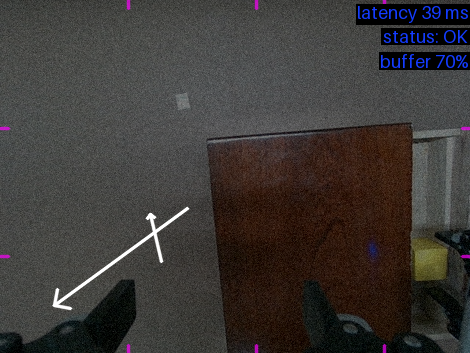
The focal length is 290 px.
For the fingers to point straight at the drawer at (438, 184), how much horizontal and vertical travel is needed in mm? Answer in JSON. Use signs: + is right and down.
{"right_mm": 316, "down_mm": -31}
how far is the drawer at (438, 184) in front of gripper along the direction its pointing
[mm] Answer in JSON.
{"estimate_mm": 268}
